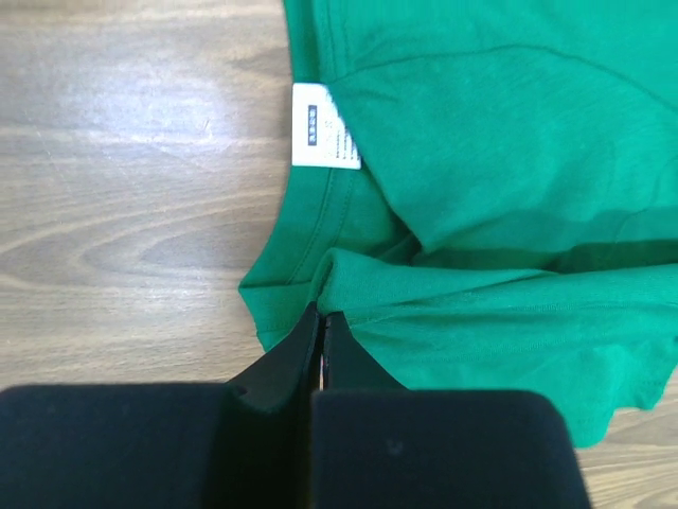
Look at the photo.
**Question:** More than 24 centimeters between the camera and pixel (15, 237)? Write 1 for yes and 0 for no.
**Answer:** 0

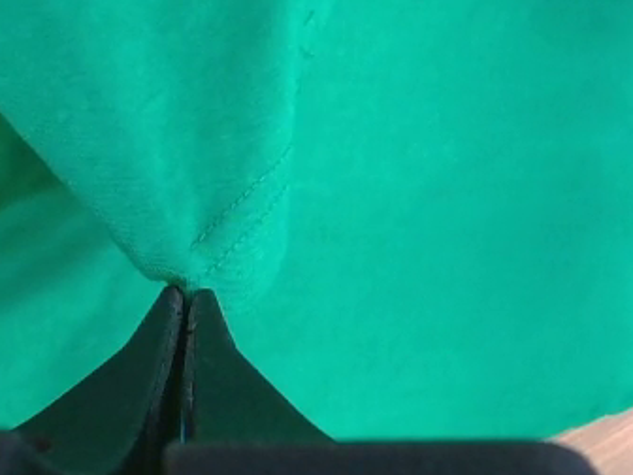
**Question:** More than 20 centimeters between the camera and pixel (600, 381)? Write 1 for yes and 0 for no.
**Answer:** 1

